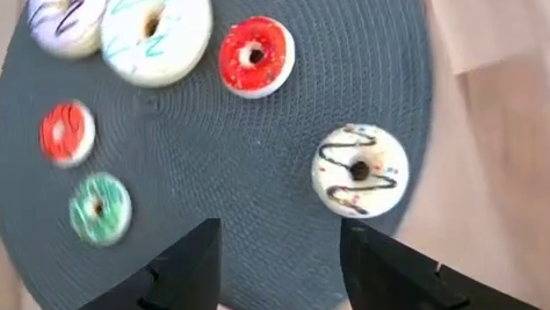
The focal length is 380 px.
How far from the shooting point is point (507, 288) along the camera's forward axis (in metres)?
0.19

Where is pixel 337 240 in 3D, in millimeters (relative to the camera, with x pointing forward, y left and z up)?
(217, -35, -49)

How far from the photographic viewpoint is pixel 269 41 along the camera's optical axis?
23.3cm

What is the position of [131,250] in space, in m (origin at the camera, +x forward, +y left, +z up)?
(0.261, 0.102, -0.068)

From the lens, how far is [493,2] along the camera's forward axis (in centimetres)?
21.3

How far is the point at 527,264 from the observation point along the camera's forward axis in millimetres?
186

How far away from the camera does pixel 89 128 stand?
0.920 feet

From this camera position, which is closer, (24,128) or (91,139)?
(91,139)

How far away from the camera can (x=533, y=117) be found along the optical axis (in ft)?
0.65

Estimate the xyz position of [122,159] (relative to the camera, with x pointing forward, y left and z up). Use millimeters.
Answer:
(277, 115, -4)

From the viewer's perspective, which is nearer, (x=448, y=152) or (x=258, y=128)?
(x=448, y=152)

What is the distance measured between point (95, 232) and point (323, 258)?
15.7 cm

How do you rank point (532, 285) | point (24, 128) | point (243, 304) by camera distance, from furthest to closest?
point (24, 128) → point (243, 304) → point (532, 285)

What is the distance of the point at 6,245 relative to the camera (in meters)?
0.31

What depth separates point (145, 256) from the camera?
0.842ft

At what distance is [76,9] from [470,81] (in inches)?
10.76

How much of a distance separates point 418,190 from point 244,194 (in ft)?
0.33

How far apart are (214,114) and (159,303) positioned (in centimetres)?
20.7

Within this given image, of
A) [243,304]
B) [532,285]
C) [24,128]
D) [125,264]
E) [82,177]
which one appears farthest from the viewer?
[24,128]

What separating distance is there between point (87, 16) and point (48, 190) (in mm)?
142

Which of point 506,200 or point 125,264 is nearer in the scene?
point 506,200

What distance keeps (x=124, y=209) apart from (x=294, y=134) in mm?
128

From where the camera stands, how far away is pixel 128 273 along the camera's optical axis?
0.850ft
